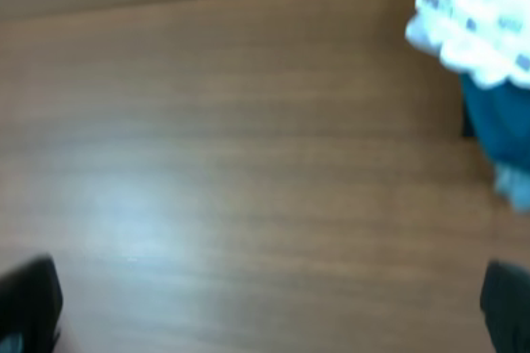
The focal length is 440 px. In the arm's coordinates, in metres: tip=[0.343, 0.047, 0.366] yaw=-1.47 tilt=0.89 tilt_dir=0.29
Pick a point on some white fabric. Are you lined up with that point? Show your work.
White fabric: pixel (521, 20)
Going straight down, the gripper lands at: (367, 314)
Gap right in the picture ≈ 0.159 m
Gap up in the picture ≈ 0.236 m
Picture right, in the arm's axes = (cos(yaw), sin(yaw)) = (cos(-1.47), sin(-1.47)) = (0.101, -0.995)
Picture up, in the arm's axes = (-sin(yaw), cos(yaw)) = (0.995, 0.101)
Move = gap right × picture right + gap up × picture up = 0.159 × (0.101, -0.995) + 0.236 × (0.995, 0.101) = (0.251, -0.134) m
Target = tip + move = (0.343, 0.047) + (0.251, -0.134) = (0.594, -0.087) m
Distance to move = √(0.251² + (-0.134)²) = 0.285 m
Lined up (within 0.02 m)? 0.285 ≥ 0.02, so no
